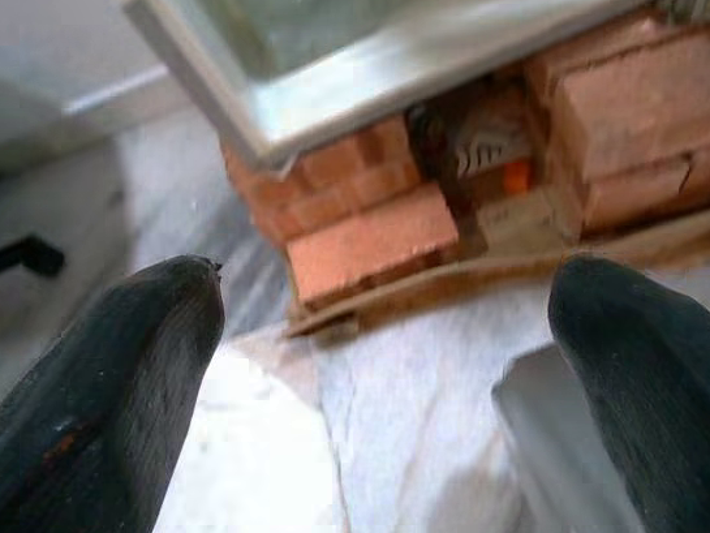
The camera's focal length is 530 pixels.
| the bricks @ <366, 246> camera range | 64.0 cm |
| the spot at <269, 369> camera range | 68.2 cm |
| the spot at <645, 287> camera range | 7.8 cm |
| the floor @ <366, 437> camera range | 60.6 cm |
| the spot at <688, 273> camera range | 58.0 cm |
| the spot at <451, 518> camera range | 54.5 cm |
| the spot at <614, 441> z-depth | 8.5 cm |
